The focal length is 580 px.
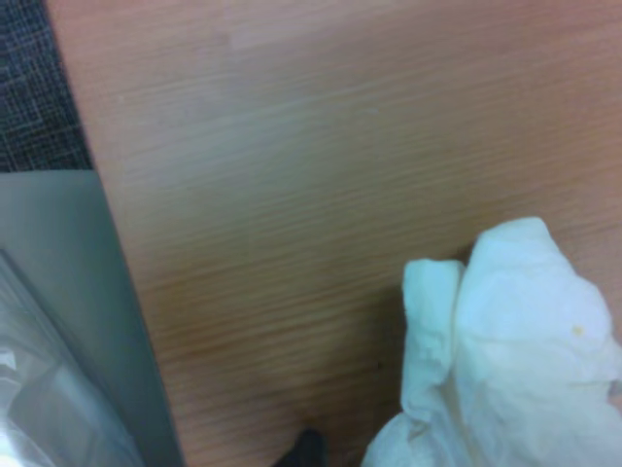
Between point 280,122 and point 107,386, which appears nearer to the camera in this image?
point 280,122

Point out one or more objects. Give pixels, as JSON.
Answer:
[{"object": "tissue", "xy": [505, 361]}]

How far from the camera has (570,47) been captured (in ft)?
0.415

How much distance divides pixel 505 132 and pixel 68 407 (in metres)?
0.219

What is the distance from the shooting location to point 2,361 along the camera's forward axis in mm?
226

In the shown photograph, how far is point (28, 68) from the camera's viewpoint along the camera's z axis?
23.13 inches

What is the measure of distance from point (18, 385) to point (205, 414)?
129 millimetres

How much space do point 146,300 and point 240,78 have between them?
0.054 meters

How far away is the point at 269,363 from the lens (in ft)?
0.449

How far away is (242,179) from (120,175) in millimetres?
27

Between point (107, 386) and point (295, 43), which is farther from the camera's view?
point (107, 386)

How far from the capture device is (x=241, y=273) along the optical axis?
134mm

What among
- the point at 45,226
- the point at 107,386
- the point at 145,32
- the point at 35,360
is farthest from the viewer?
the point at 45,226

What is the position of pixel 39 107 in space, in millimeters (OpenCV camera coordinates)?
(-283, -130, 594)

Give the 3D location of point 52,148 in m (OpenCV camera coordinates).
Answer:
(-0.273, -0.090, 0.601)

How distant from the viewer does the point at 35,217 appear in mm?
353

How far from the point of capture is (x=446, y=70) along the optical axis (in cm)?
12.7

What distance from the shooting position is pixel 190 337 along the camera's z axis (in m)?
0.136
